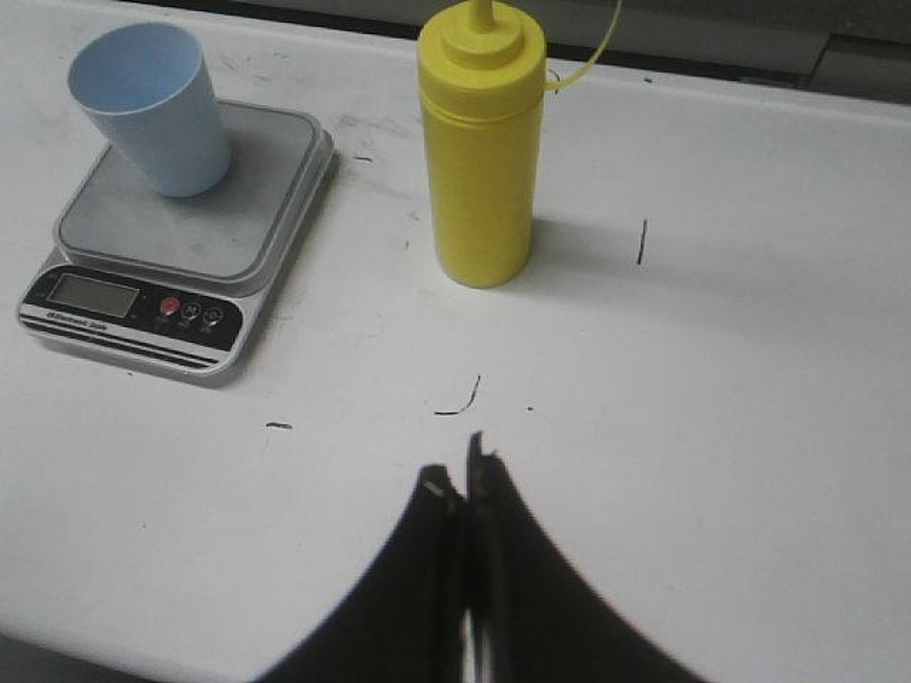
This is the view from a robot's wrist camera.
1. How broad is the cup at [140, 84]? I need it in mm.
around 69 millimetres
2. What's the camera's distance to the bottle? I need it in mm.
around 303 millimetres
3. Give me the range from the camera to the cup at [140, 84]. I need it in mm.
around 417 millimetres
